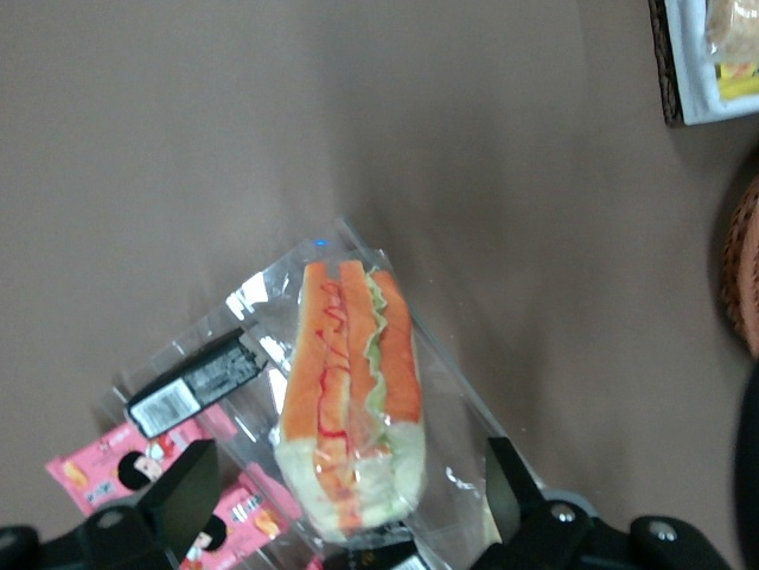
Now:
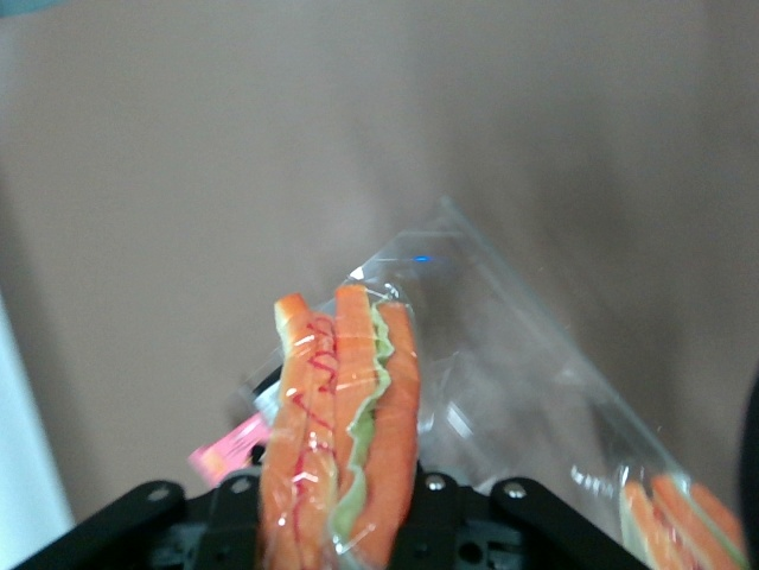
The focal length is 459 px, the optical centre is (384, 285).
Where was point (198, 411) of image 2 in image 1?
[61, 414]
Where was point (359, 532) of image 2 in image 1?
moved
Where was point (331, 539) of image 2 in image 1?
moved
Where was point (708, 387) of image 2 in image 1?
[563, 390]
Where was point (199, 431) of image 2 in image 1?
[62, 436]
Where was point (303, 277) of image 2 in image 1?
[190, 274]
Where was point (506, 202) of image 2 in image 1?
[401, 214]
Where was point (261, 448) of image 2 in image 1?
[135, 455]
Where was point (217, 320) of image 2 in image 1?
[89, 315]
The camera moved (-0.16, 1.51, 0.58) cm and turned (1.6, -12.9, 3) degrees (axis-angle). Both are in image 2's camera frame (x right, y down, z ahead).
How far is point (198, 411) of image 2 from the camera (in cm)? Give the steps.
In image 1: (61, 414)
Lens distortion: small
Corrected for the turn = (61, 414) rotated by (-1.6, 12.9, -3) degrees = (201, 425)
Parallax in y = 425 - 411 = 14 px
Pixels from centre = 425 - 285 = 140 px
Depth = (focal length × move down - pixels from centre × move ahead) / parallax = (459 × 1.51 - 140 × 0.58) / 14 = (693.09 - 81.2) / 14 = 611.89 / 14 = 43.7 cm
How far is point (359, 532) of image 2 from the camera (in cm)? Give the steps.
In image 1: it moved, so can't triangulate
Depth ≈ 9.0 cm
